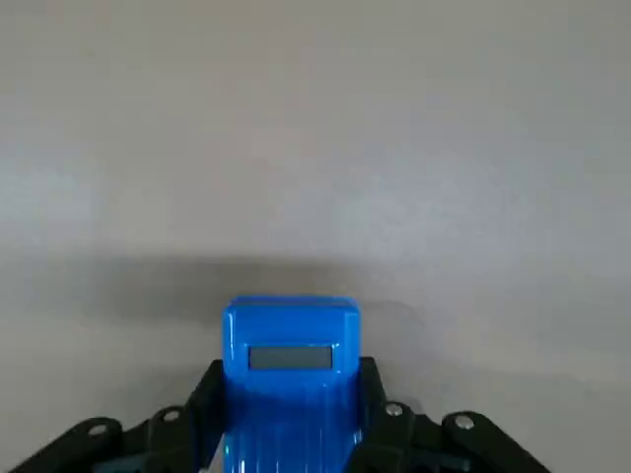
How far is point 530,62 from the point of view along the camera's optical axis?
188mm

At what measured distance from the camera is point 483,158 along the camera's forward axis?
186 millimetres

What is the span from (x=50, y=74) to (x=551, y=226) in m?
0.26

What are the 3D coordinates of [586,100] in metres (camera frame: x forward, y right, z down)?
(0.186, 0.133, -0.068)

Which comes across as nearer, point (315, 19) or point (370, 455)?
point (370, 455)

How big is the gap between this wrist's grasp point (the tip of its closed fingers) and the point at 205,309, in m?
0.06

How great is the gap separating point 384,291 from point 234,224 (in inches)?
3.14

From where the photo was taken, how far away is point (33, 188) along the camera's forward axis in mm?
190

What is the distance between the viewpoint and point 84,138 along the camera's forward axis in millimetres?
190

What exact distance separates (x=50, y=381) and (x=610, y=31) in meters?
0.33

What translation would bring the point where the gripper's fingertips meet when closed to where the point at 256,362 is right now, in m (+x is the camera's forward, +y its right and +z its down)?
(-0.022, -0.012, -0.011)

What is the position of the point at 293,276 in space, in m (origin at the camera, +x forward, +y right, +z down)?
(0.186, -0.011, 0.019)

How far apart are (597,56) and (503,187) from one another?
0.08m

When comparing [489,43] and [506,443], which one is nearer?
[506,443]

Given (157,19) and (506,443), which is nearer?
(506,443)

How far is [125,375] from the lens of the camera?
7.32 inches

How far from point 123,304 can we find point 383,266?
129 mm

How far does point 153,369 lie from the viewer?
18.6 centimetres

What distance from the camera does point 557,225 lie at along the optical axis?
0.18 m

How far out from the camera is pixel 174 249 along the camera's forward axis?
0.615ft

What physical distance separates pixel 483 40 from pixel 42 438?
0.960ft

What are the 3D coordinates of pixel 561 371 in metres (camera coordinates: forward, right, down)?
(0.182, 0.118, 0.064)

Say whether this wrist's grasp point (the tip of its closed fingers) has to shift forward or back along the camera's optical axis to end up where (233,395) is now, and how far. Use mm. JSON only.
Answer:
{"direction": "back", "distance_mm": 23}

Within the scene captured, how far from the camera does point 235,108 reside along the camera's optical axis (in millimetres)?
189

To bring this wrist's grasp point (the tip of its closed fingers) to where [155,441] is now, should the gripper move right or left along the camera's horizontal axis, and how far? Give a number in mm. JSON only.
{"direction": "left", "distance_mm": 32}
